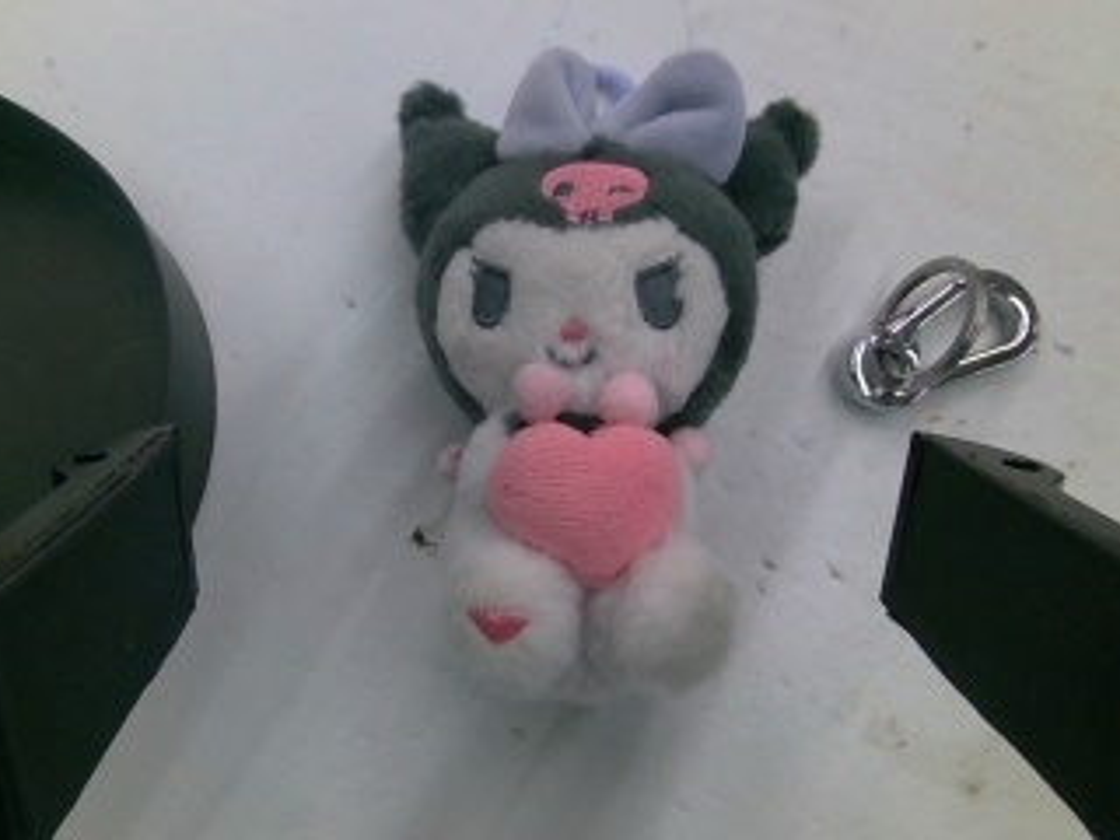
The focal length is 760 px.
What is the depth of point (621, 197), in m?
0.132
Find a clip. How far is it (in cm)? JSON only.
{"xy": [887, 379], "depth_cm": 16.8}
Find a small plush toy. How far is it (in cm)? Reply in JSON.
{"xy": [593, 218], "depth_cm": 13.0}
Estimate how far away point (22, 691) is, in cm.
6.2
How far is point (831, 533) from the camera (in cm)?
16.4
